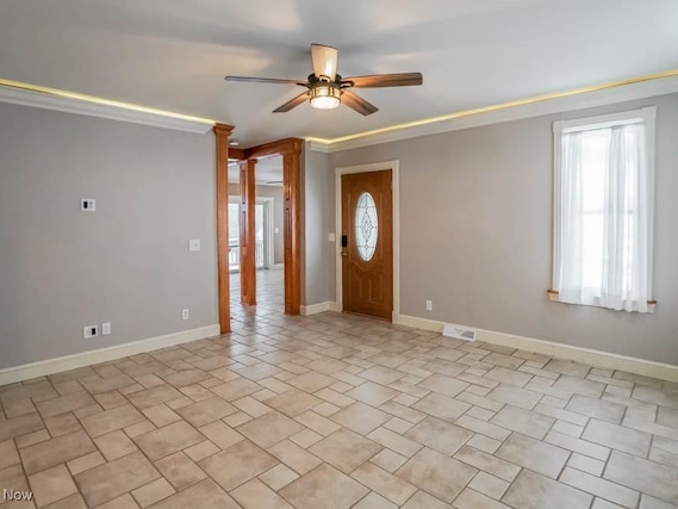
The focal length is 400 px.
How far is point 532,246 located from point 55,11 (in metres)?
4.36

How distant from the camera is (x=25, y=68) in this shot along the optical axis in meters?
3.15

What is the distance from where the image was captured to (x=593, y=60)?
9.89 feet

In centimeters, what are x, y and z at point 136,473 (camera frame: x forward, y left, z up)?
(233, 117, -127)

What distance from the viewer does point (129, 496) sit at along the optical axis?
2.14m

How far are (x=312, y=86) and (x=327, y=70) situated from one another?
0.18 m

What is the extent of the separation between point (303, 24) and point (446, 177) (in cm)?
294

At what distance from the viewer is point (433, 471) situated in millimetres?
2304

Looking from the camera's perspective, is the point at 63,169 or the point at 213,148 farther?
the point at 213,148

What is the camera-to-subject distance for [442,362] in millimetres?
4023

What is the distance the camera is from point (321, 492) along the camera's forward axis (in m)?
2.14

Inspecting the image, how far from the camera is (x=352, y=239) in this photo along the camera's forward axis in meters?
6.06

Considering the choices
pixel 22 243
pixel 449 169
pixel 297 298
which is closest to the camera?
pixel 22 243

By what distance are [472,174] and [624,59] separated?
1859mm

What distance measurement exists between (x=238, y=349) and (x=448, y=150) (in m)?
3.44

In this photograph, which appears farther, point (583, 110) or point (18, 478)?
point (583, 110)

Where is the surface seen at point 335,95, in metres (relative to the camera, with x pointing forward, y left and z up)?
(2.76, 0.02, 1.10)

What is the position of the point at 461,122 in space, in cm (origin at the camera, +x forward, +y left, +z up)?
(465, -145, 156)

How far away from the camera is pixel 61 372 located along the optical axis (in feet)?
12.9

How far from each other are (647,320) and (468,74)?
2723 mm

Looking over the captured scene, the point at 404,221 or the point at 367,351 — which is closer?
the point at 367,351

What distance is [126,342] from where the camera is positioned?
440 centimetres

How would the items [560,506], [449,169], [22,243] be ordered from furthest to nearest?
[449,169], [22,243], [560,506]
